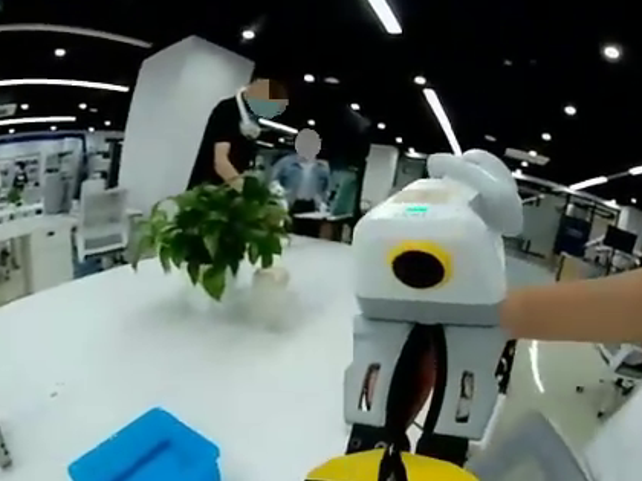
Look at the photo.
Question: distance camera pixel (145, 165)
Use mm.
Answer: About 2950 mm.

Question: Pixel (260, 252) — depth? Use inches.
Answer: It's 28 in away.

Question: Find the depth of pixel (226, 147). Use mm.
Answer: It's roughly 1548 mm from the lens.

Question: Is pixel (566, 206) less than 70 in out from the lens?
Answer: No.

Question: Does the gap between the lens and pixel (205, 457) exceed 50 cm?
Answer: No.

